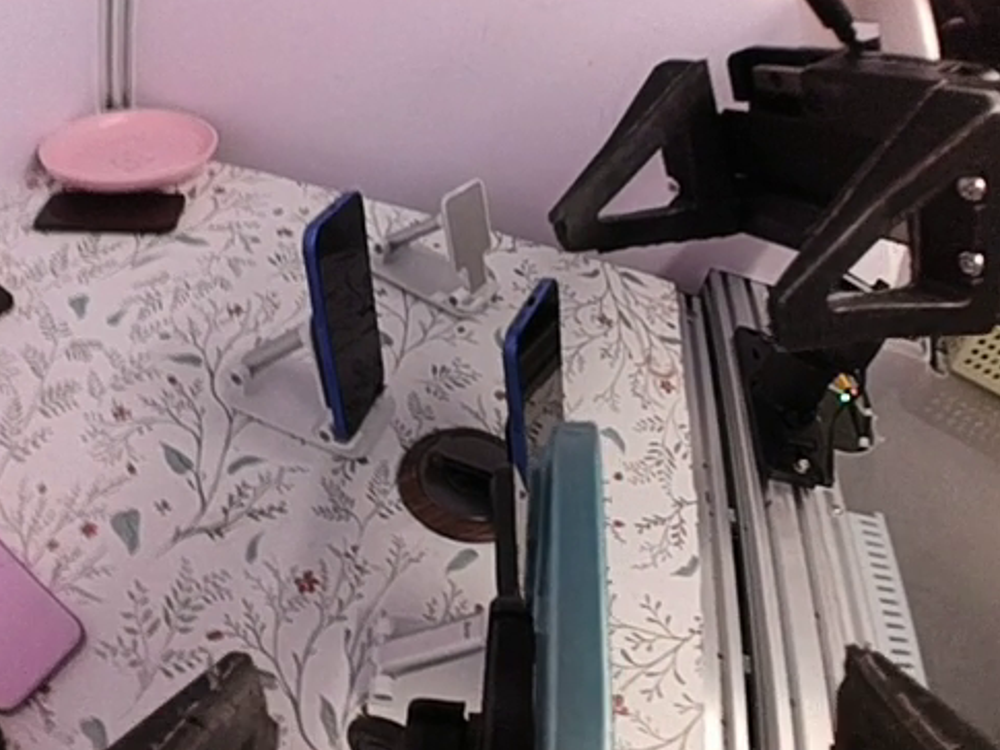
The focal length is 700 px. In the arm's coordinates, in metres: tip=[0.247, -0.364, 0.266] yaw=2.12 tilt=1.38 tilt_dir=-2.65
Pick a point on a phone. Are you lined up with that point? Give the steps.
Phone: at (570, 641)
Where the gripper would land if it went straight down: (551, 699)
Offset right in the picture ≈ -0.003 m
Offset up in the picture ≈ -0.001 m
Picture right, in the arm's axes = (cos(yaw), sin(yaw)) = (cos(2.12), sin(2.12)) = (-0.522, 0.853)
Picture up, in the arm's axes = (-sin(yaw), cos(yaw)) = (-0.853, -0.522)
Move = offset right · picture right + offset up · picture up = -0.003 · (-0.522, 0.853) + (-0.001) · (-0.853, -0.522) = (0.002, -0.002) m
New position = tip + move = (0.247, -0.364) + (0.002, -0.002) = (0.249, -0.366) m
Length of the move = √(0.002² + (-0.002)²) = 0.003 m
Lined up (within 0.02 m)? 0.003 < 0.02, so yes
